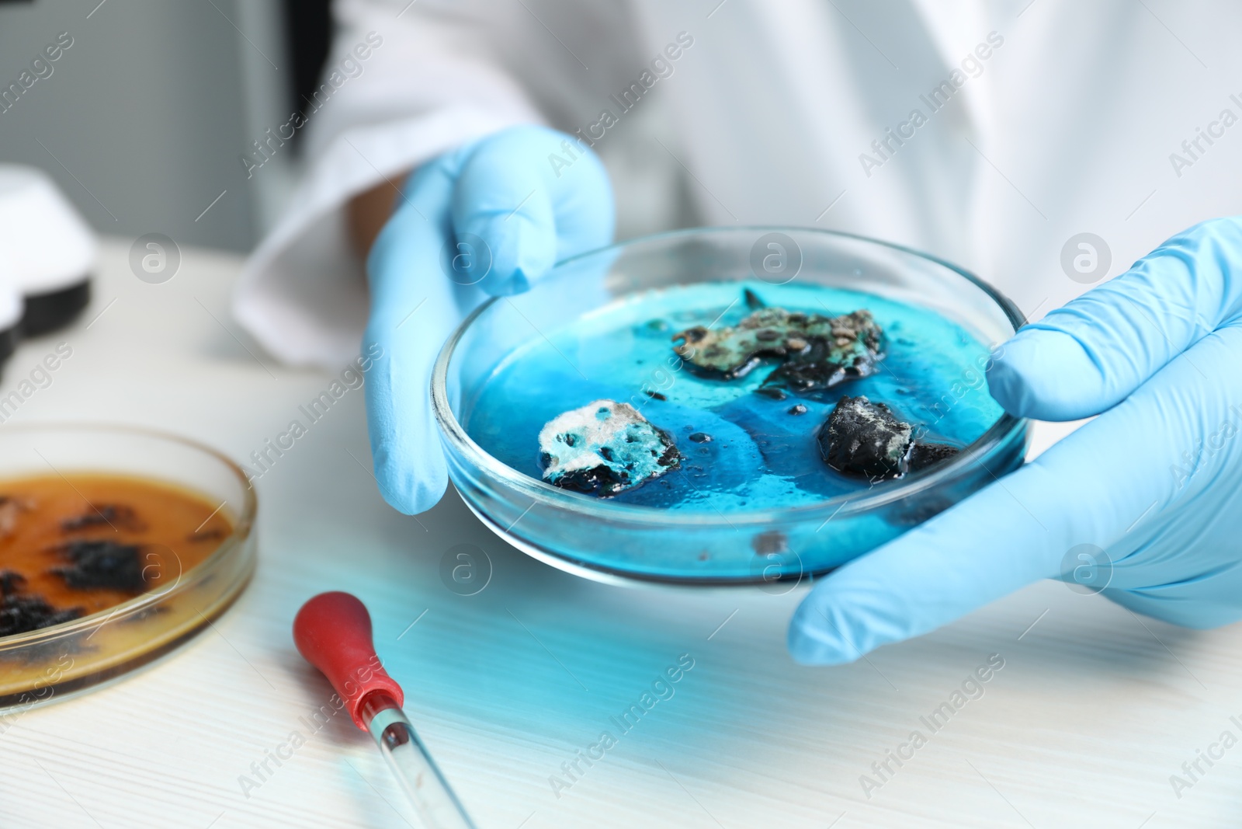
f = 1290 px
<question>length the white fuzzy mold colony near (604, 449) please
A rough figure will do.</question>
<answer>1 inch</answer>
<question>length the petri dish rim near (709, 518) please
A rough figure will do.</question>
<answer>3 inches</answer>
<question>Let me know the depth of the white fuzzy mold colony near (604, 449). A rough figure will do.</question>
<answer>8 inches</answer>
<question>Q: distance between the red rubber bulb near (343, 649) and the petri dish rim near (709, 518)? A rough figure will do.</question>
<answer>3 inches</answer>
